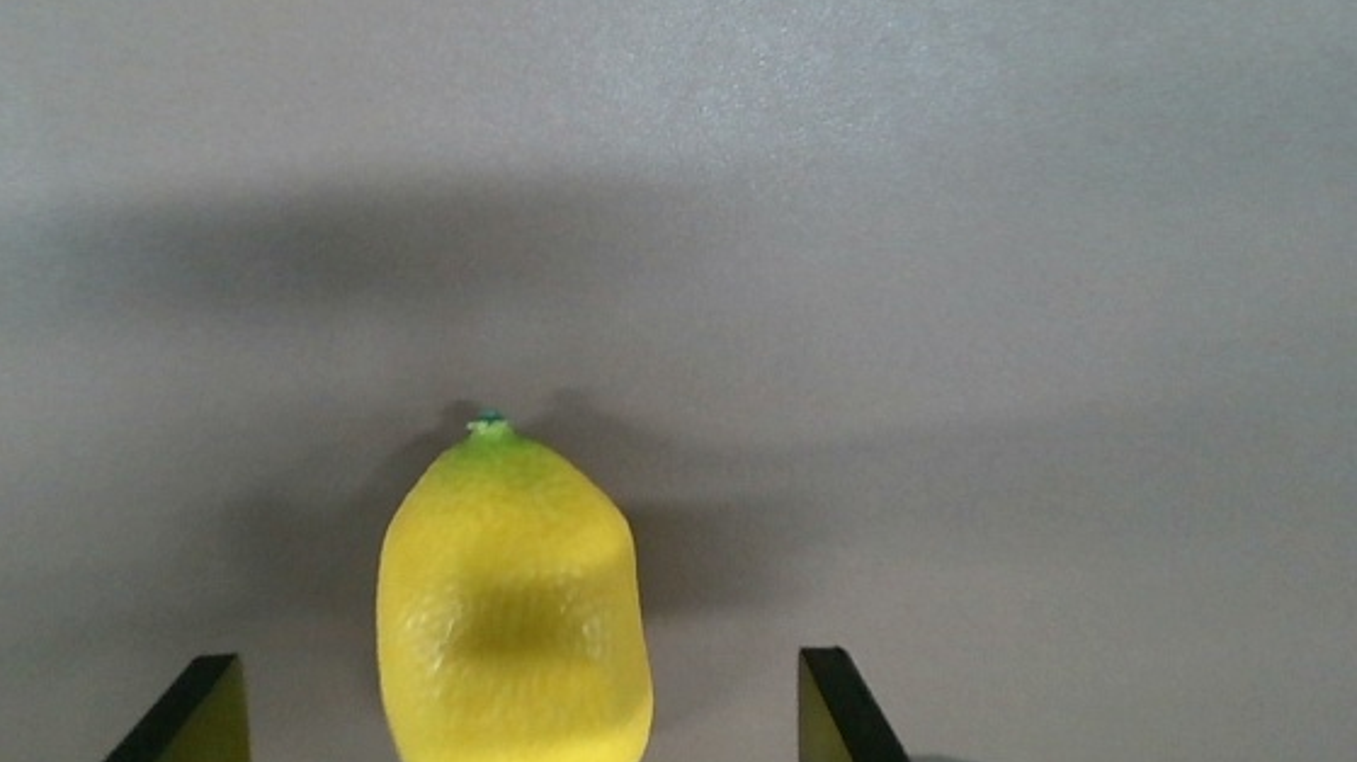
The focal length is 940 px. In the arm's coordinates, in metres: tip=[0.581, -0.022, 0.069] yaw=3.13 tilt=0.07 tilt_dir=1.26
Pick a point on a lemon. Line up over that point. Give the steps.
Lemon: pixel (515, 627)
Where the gripper would land: (532, 604)
Error right in the picture: about -0.003 m
Error up in the picture: about -0.004 m
Picture right, in the arm's axes = (cos(yaw), sin(yaw)) = (cos(3.13), sin(3.13)) = (-1.000, 0.012)
Picture up, in the arm's axes = (-sin(yaw), cos(yaw)) = (-0.012, -1.000)
Move = error right * picture right + error up * picture up = -0.003 * (-1.000, 0.012) + (-0.004) * (-0.012, -1.000) = (0.003, 0.004) m
Goal = tip + move = (0.581, -0.022) + (0.003, 0.004) = (0.584, -0.018) m
Length of the move = sqrt(0.003^2 + 0.004^2) = 0.005 m
Lined up to begin with (within 0.02 m)? 0.005 < 0.02, so yes
